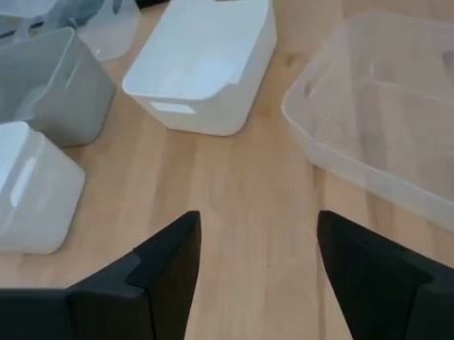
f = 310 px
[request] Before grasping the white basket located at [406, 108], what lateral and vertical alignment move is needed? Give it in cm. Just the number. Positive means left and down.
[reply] [-17.1, -1.1]
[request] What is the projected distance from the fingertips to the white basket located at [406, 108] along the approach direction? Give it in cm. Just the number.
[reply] 22.5
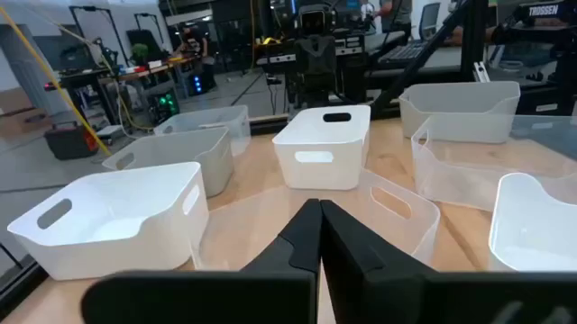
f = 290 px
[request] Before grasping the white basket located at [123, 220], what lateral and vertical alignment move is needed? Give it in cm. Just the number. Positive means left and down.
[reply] [27.1, 17.8]
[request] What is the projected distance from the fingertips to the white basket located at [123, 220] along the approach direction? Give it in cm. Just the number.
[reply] 29.4
